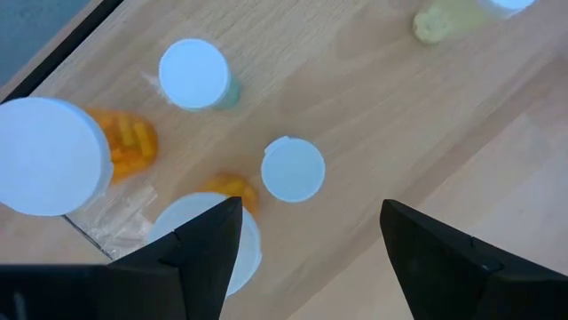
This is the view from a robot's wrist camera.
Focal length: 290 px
Prompt: What's the range from the camera to the surface at (297, 223) (mm)? A rough figure will do.
Response: 186mm

Prompt: What's the camera's distance to the surface at (548, 203) (mm)? A rough figure will do.
Response: 244mm

Prompt: Has the surface at (208, 141) got more than 110mm of space between it and the camera? Write 1 for yes and 0 for no.
Response: 1

Prompt: Which of the surface at (528, 93) or the surface at (282, 197) is the shorter distance from the camera?
Response: The surface at (282, 197)

